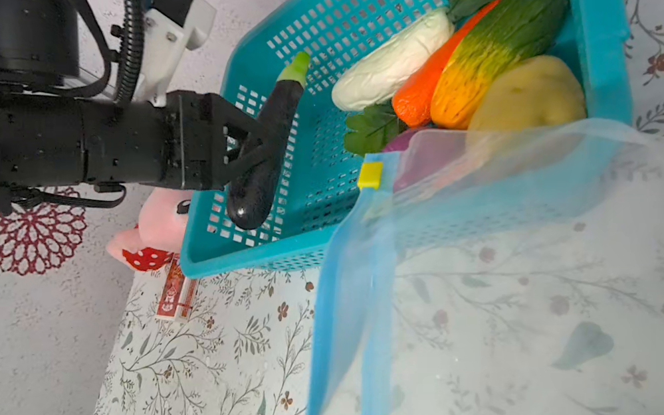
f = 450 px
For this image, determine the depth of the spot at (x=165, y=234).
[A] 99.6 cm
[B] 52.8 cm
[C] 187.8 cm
[B] 52.8 cm
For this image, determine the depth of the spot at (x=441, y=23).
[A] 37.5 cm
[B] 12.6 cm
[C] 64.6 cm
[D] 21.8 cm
[A] 37.5 cm
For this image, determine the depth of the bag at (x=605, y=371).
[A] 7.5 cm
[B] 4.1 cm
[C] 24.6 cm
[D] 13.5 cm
[C] 24.6 cm
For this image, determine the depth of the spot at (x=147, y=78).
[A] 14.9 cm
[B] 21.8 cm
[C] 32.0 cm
[C] 32.0 cm
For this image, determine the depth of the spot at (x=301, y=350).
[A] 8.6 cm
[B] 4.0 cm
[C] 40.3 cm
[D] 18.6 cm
[C] 40.3 cm
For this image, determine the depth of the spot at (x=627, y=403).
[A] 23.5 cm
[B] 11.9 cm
[A] 23.5 cm
